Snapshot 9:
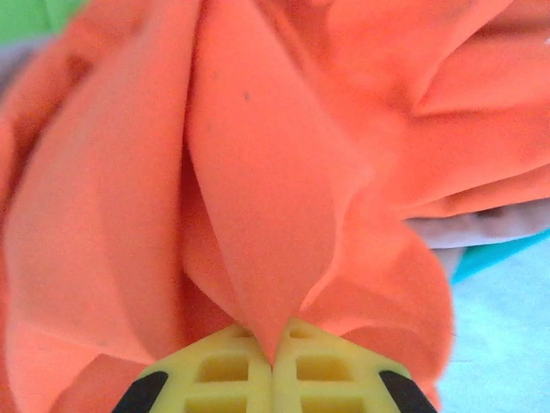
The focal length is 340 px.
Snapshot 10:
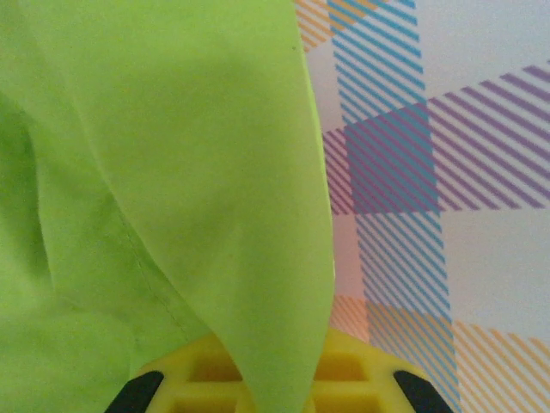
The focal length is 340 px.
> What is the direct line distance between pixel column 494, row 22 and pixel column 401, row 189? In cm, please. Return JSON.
{"value_cm": 13.2}
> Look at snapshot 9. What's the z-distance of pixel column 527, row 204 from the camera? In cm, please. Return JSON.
{"value_cm": 20.3}
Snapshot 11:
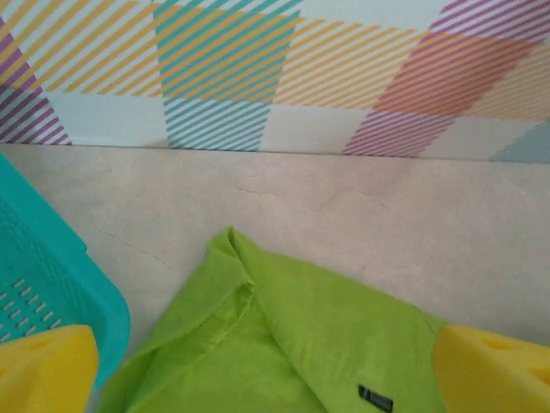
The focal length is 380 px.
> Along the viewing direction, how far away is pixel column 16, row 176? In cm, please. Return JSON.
{"value_cm": 21.9}
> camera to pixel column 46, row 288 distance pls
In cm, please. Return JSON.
{"value_cm": 28.9}
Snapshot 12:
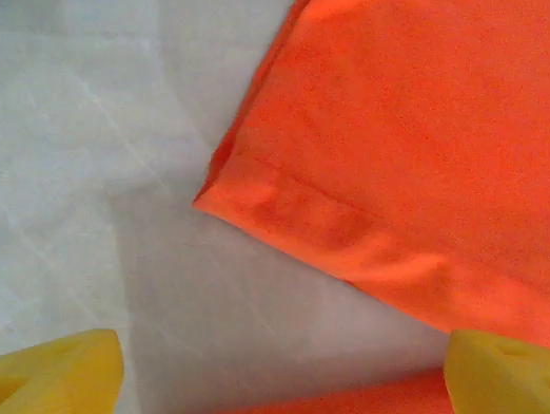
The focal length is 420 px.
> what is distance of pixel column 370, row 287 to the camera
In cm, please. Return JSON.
{"value_cm": 14.3}
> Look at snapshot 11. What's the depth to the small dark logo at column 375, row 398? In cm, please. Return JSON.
{"value_cm": 29.9}
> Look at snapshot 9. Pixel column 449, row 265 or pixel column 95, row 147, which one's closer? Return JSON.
{"value": "pixel column 95, row 147"}
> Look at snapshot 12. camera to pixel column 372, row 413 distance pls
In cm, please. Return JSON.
{"value_cm": 14.0}
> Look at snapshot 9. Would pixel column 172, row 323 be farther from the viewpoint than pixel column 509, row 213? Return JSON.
{"value": false}
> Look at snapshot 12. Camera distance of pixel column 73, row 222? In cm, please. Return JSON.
{"value_cm": 11.9}
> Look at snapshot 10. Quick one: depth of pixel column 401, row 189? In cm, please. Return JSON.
{"value_cm": 29.1}
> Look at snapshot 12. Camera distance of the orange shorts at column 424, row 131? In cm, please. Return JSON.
{"value_cm": 14.9}
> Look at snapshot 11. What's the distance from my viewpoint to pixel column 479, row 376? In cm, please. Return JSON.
{"value_cm": 7.7}
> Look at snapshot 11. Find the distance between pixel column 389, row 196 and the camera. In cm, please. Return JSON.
{"value_cm": 38.9}
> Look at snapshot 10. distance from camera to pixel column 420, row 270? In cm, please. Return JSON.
{"value_cm": 28.6}
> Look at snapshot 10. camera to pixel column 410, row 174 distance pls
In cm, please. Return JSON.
{"value_cm": 28.2}
